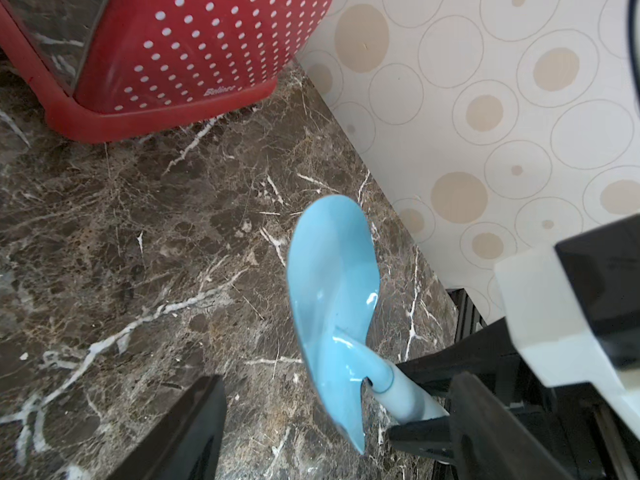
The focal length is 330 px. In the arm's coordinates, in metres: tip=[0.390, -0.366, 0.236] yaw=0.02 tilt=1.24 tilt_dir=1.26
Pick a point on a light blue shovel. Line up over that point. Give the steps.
Light blue shovel: pixel (331, 342)
Spot straight below the gripper: (114, 432)
Error right in the image ≈ 0.019 m
Error up in the image ≈ 0.021 m
Image right, in the arm's axes = (cos(yaw), sin(yaw)) = (cos(0.02), sin(0.02)) = (1.000, 0.020)
Image up, in the arm's axes = (-sin(yaw), cos(yaw)) = (-0.020, 1.000)
Move = error right × image right + error up × image up = 0.019 × (1.000, 0.020) + 0.021 × (-0.020, 1.000) = (0.019, 0.021) m
Goal = tip + move = (0.390, -0.366) + (0.019, 0.021) = (0.409, -0.345) m
Length of the move = √(0.019² + 0.021²) = 0.028 m
Lined up already (within 0.02 m)? 0.028 ≥ 0.02, so no
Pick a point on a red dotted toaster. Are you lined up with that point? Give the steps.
Red dotted toaster: pixel (218, 1)
Spot straight below the gripper: (114, 432)
Error right in the image ≈ -0.061 m (measured parallel to the ground, though from here the point appears right of the landing spot)
Error up in the image ≈ 0.229 m
Image right, in the arm's axes = (cos(yaw), sin(yaw)) = (cos(0.02), sin(0.02)) = (1.000, 0.020)
Image up, in the arm's axes = (-sin(yaw), cos(yaw)) = (-0.020, 1.000)
Move = error right × image right + error up × image up = -0.061 × (1.000, 0.020) + 0.229 × (-0.020, 1.000) = (-0.066, 0.228) m
Goal = tip + move = (0.390, -0.366) + (-0.066, 0.228) = (0.324, -0.138) m
Length of the move = √((-0.066)² + 0.228²) = 0.237 m
Lined up (within 0.02 m)? 0.237 ≥ 0.02, so no
